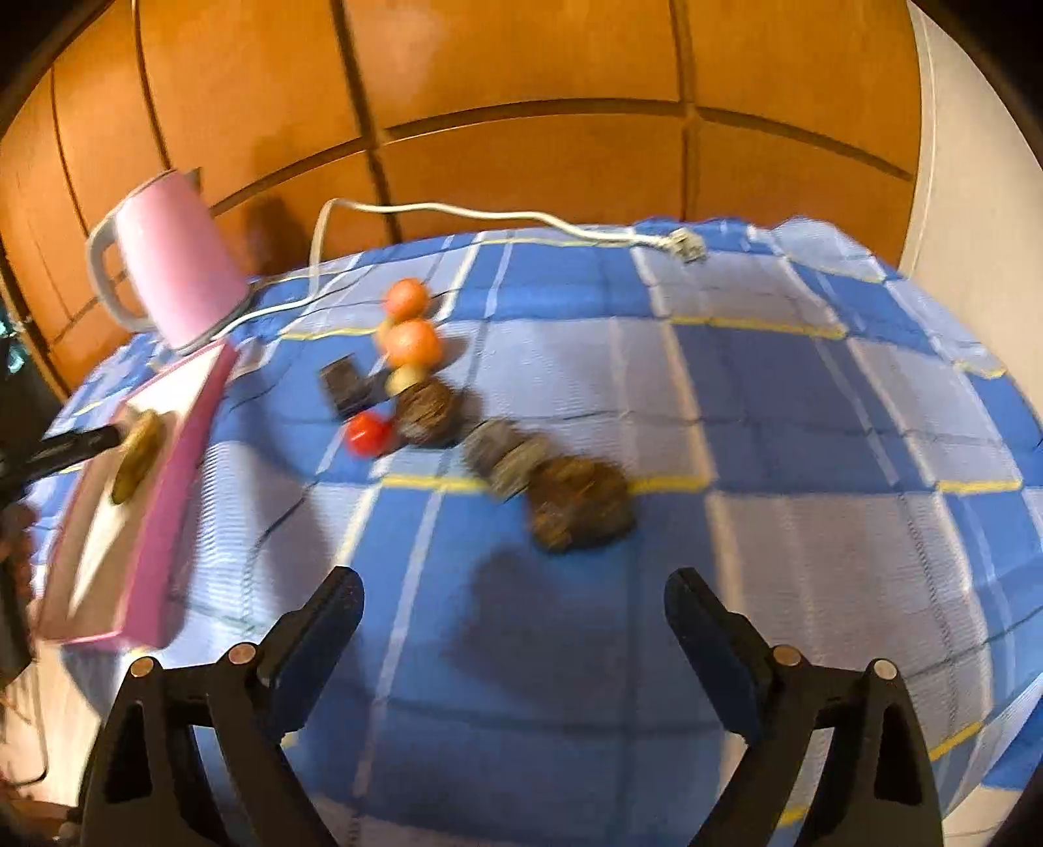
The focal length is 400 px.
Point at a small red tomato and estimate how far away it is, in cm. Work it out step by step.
Location: (367, 436)
Opposite edges: (369, 410), (369, 457)
Span in the image = 457 - 410 = 47 px
Actual span ≈ 2.6 cm
Depth = focal length * actual span / span in the image = 400 * 2.6 / 47 = 22.1 cm
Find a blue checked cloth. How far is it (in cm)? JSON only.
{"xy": [823, 445], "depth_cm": 18.3}
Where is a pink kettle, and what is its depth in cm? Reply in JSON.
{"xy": [190, 287], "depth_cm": 33.5}
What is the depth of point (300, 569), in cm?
16.8
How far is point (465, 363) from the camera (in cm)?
26.8
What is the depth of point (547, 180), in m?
0.40
